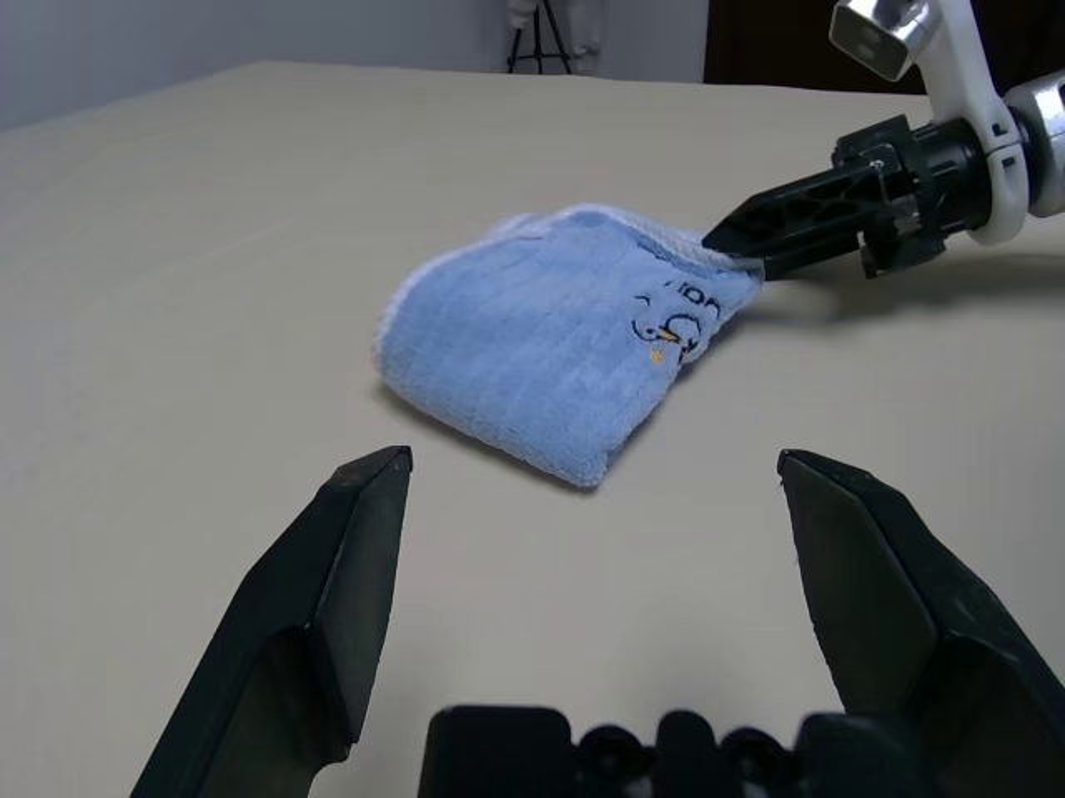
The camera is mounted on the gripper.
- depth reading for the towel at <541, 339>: 26.6 centimeters
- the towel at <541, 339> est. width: 11.6 centimeters
